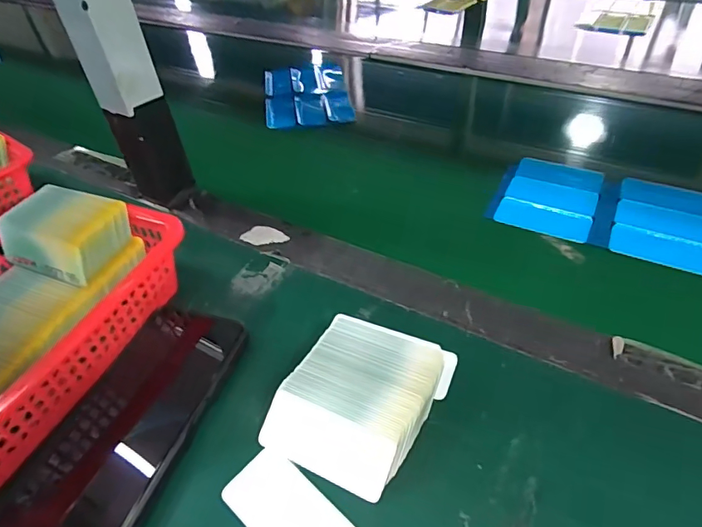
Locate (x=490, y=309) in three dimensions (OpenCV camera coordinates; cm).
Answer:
(10.6, 3.5, 34.9)

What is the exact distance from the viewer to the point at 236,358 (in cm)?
32.3

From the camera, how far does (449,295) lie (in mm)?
362

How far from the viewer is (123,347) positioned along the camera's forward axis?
335mm

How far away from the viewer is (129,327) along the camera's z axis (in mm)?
335

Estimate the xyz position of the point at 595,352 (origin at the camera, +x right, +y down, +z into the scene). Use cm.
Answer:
(16.9, 6.2, 31.7)

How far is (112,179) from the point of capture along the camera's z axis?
0.528 meters

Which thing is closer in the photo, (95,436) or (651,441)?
(651,441)

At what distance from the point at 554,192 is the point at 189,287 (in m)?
0.356

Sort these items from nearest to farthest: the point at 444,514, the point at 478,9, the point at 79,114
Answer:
the point at 444,514 → the point at 79,114 → the point at 478,9

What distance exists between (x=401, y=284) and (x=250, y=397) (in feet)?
0.472

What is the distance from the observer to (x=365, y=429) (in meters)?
0.271

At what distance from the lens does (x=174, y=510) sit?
0.262m

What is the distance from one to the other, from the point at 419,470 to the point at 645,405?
0.151 meters

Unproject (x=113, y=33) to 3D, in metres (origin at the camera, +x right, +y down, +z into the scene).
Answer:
(-0.188, -0.182, 0.369)

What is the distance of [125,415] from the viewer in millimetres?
346

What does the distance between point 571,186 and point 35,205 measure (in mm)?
481

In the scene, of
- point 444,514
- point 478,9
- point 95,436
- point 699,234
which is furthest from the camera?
point 478,9

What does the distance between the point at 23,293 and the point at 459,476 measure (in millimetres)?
335

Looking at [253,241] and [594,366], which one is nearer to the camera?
[594,366]

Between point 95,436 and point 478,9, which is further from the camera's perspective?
point 478,9

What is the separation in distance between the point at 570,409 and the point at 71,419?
0.324 metres

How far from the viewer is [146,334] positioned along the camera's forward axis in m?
0.350
